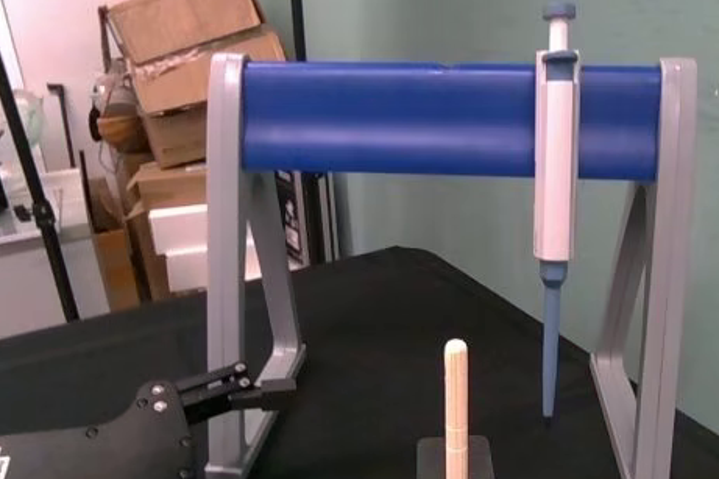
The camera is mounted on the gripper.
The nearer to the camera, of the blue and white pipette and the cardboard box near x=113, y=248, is the blue and white pipette.
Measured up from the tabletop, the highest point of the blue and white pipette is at 30 cm.
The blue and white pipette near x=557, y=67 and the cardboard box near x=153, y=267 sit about 176 cm from each other.
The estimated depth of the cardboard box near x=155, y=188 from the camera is 156 cm.
